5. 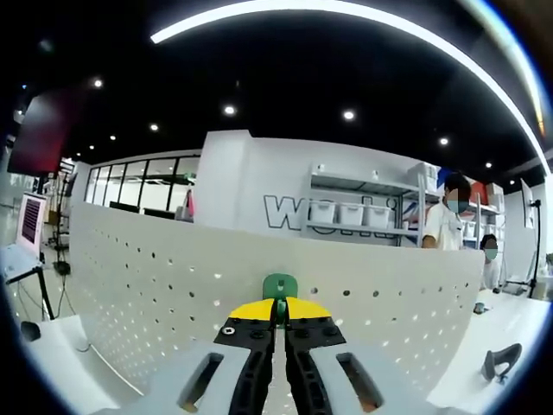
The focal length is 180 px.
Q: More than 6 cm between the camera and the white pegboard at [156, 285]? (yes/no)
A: yes
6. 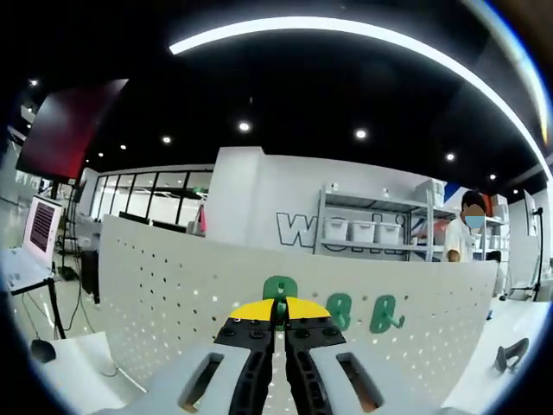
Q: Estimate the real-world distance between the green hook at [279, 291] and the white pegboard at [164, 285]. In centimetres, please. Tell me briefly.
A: Estimated: 16 cm.
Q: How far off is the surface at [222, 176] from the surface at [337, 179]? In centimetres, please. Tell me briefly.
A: Straight line: 177 cm.
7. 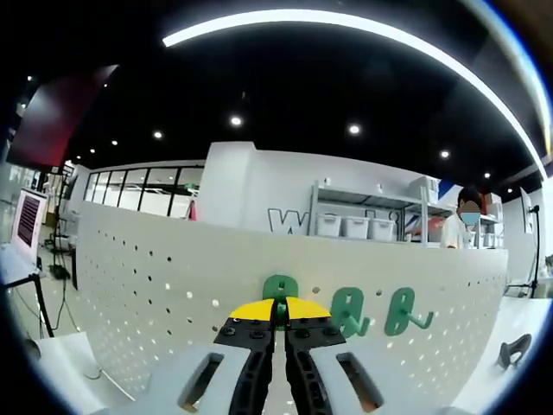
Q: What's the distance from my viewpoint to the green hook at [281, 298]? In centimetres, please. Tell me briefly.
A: About 12 cm.
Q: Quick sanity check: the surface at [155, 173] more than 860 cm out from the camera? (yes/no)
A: no
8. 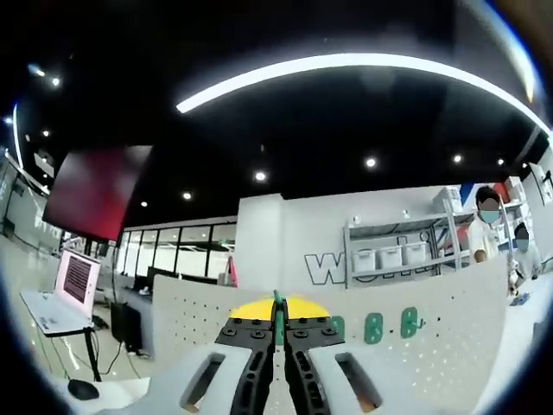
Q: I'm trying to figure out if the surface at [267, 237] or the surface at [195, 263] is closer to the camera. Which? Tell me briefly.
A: The closer one is the surface at [267, 237].
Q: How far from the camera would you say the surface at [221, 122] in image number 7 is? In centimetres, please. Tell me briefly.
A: That's 267 cm.
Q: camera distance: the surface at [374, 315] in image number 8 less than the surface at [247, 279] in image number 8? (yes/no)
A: yes
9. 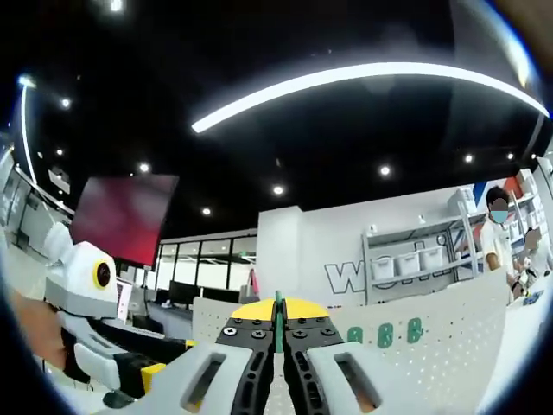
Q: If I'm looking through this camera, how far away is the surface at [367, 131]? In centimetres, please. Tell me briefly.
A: About 205 cm.
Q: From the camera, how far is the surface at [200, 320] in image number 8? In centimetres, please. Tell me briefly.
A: That's 25 cm.
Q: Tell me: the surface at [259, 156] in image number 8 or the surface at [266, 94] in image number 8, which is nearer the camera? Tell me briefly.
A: The surface at [266, 94] in image number 8 is in front.
